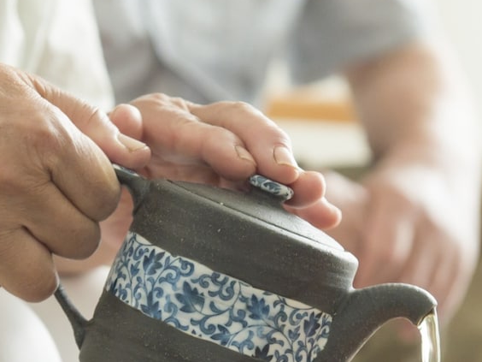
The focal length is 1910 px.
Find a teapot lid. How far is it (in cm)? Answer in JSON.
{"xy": [245, 237], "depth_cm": 85.4}
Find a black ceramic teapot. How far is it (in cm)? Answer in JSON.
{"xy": [228, 311], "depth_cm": 85.9}
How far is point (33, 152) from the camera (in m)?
0.90
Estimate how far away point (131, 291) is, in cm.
88.3
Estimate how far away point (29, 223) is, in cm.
92.3
